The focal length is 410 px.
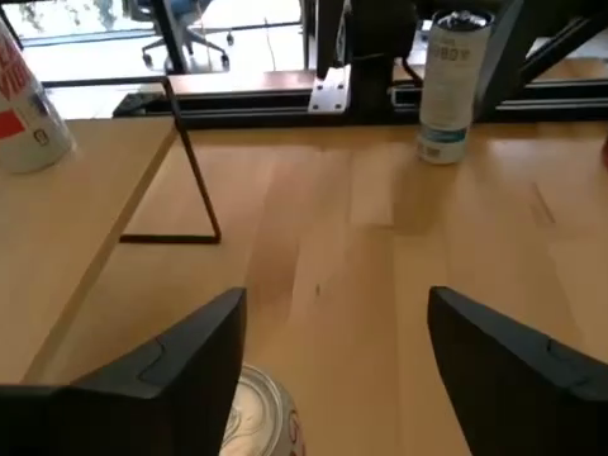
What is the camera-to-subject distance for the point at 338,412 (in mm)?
300

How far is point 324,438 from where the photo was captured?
0.944 ft

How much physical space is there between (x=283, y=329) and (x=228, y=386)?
0.271 meters

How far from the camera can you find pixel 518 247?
391mm

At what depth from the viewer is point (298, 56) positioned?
8.873ft

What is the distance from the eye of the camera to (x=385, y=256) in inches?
15.67

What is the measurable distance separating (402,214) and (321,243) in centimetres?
9.4

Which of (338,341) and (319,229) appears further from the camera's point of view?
(319,229)

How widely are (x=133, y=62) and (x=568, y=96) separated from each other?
118.59 inches

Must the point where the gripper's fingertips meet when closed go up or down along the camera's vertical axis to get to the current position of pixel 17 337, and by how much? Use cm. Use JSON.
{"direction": "down", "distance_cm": 3.3}

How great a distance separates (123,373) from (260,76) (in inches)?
26.25

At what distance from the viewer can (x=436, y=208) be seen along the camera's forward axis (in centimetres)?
43.8

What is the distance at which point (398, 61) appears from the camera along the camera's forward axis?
0.601 m

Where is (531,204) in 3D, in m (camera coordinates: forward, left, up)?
(0.430, -0.237, 0.024)

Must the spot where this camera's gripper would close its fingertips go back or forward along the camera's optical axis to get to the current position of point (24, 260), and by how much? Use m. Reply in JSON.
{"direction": "forward", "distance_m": 0.123}

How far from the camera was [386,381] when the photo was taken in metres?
0.313

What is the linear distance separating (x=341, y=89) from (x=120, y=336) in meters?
0.434

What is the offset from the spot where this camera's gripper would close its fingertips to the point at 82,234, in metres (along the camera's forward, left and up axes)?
(0.134, 0.141, 0.016)

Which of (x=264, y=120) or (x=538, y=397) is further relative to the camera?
(x=264, y=120)

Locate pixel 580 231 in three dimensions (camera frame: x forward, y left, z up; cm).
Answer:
(39.8, -26.8, -0.3)

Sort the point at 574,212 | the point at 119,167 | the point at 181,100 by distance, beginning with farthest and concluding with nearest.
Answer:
the point at 181,100
the point at 574,212
the point at 119,167

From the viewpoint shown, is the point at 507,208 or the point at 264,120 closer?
the point at 507,208

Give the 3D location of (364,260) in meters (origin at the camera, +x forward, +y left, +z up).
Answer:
(0.398, -0.058, -0.031)

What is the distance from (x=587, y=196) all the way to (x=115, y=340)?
0.487m

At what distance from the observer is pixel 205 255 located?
0.421 metres

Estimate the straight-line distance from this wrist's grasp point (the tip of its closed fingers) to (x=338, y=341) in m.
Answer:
0.243

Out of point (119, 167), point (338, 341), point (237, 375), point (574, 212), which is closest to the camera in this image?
point (237, 375)
